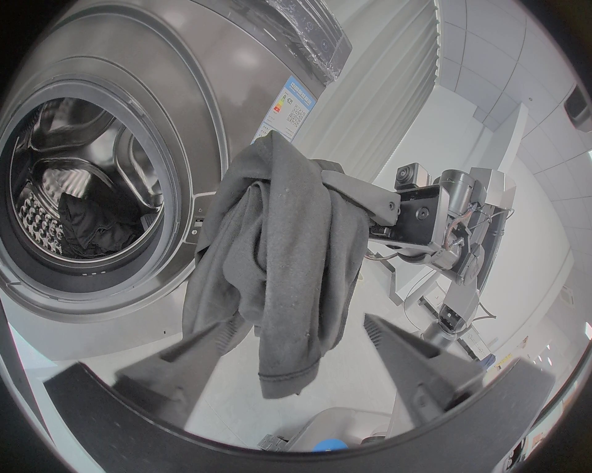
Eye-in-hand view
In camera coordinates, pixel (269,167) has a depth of 4 inches.
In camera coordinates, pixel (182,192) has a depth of 7 inches.
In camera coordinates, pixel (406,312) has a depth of 59 inches.
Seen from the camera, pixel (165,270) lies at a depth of 9 inches.
